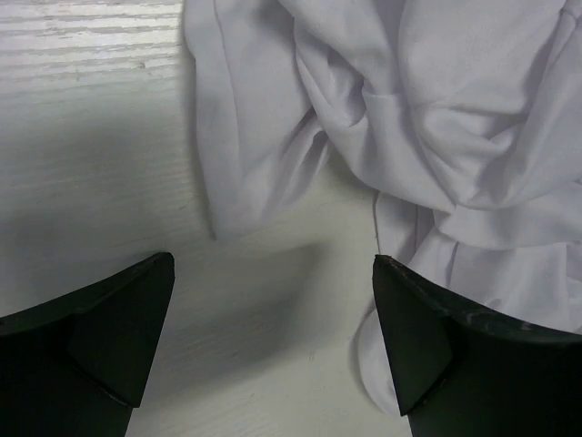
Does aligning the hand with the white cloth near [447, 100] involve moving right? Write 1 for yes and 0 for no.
1
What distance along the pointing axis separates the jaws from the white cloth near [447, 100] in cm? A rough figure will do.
~3 cm.
